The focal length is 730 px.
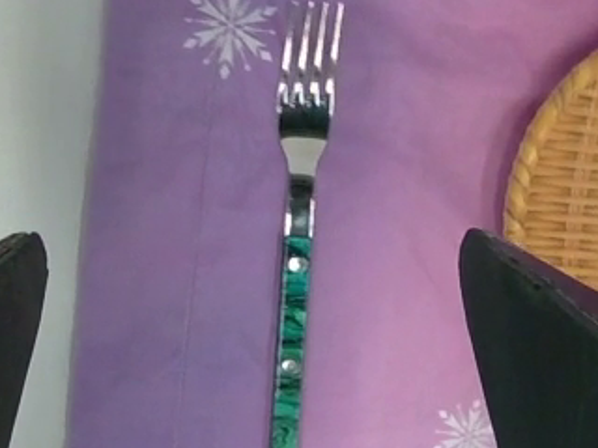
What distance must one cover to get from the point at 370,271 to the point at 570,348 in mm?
228

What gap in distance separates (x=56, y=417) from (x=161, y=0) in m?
0.189

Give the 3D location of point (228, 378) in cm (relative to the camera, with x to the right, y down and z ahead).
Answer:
(-3.2, 6.8, 33.0)

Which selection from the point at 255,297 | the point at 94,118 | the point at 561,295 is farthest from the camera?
the point at 255,297

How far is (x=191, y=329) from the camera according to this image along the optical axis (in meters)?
0.324

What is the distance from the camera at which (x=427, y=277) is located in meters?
0.333

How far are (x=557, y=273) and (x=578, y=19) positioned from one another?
0.238 metres

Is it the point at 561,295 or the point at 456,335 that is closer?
the point at 561,295

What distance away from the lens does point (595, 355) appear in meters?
0.095

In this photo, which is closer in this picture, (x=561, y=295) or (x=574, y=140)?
(x=561, y=295)

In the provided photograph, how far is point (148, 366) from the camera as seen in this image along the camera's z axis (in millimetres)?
325

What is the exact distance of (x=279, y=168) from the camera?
31.7 centimetres

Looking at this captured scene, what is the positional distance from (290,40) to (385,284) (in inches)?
4.55

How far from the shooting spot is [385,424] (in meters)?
0.343

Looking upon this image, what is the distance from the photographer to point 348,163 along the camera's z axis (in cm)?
31.9

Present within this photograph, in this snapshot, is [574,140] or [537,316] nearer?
[537,316]

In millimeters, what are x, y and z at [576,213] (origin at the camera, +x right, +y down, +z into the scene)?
(121, -5, 329)

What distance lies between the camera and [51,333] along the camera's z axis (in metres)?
0.318

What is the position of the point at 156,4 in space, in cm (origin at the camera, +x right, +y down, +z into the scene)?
(-6.1, -9.3, 30.0)

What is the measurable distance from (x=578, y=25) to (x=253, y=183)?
15.9 cm

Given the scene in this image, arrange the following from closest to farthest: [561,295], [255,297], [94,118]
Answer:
[561,295]
[94,118]
[255,297]

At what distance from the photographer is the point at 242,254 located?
0.321 meters

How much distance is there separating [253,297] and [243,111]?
82 mm
